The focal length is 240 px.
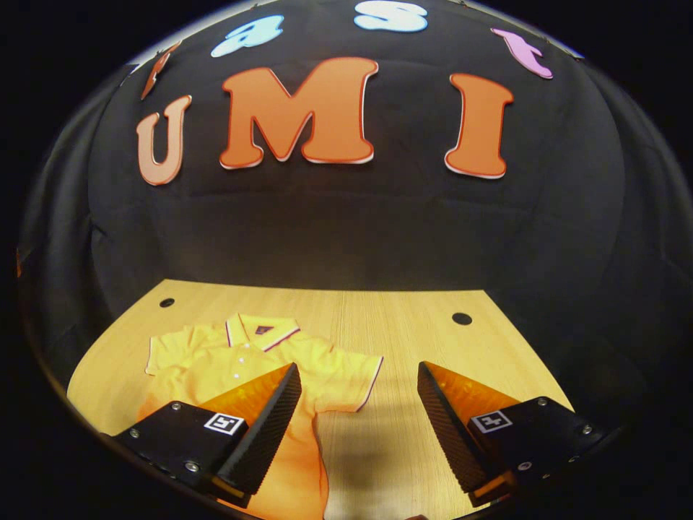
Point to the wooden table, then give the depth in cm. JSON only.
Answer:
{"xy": [397, 325], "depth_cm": 48.2}

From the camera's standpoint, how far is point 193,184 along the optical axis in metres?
0.476

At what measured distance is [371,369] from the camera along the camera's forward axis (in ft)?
1.165

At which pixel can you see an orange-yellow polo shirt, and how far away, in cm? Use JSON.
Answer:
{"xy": [216, 365], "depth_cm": 34.4}

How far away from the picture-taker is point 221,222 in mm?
530

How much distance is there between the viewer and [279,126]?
0.389m

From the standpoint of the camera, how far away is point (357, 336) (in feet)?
1.471

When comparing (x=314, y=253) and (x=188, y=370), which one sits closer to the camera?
(x=188, y=370)

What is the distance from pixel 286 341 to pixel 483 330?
1.385 ft

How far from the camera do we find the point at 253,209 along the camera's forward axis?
50.6cm

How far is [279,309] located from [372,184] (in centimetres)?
39.5

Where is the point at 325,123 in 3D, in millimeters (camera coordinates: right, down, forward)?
(-44, -304, 384)

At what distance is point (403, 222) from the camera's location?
0.498 m

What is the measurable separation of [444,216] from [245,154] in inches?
18.30

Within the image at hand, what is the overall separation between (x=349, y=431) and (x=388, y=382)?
0.118 meters

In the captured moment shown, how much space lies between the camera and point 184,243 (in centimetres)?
57.6

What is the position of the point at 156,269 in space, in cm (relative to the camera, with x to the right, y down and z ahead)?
(-67.4, 3.3, 61.7)

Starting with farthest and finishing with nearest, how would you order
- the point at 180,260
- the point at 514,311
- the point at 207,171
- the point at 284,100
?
the point at 180,260 > the point at 514,311 > the point at 207,171 > the point at 284,100

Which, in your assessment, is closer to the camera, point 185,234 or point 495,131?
point 495,131
